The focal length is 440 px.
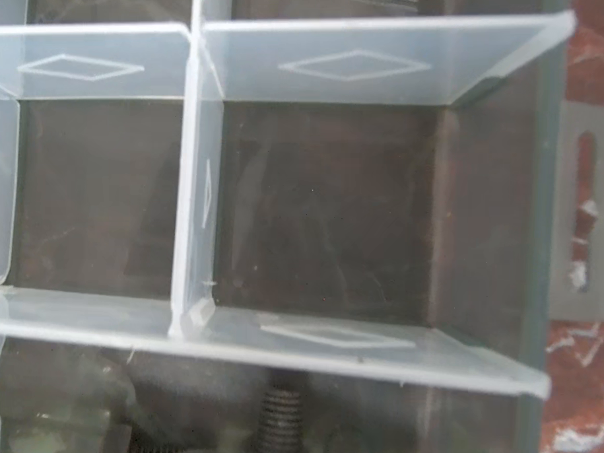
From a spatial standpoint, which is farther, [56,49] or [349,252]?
[349,252]

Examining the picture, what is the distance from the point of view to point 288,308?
14.7 centimetres

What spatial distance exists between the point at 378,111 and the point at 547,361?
0.285ft

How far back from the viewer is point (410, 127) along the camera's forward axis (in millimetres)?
149

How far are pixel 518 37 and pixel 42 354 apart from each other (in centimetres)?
15.8

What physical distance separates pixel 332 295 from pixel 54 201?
0.324 feet

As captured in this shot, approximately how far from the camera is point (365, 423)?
148 millimetres

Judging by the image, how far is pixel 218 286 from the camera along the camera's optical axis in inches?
5.71

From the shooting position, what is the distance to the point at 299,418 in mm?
135

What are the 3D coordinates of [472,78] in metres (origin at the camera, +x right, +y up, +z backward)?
(0.041, 0.035, -0.126)

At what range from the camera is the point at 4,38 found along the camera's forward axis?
0.091 m

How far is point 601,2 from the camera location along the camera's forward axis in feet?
0.517

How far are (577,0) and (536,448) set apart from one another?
0.400 ft

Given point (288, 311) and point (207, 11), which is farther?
point (288, 311)

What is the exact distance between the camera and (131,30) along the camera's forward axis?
0.297ft

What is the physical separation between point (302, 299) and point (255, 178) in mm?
39

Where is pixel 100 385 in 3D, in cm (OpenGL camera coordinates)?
(-6.9, -5.1, -14.2)

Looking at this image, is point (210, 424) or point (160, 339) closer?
point (160, 339)

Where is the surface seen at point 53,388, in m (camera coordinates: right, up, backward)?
(-0.087, -0.053, -0.140)

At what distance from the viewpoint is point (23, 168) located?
5.54 inches

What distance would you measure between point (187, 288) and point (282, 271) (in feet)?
0.181
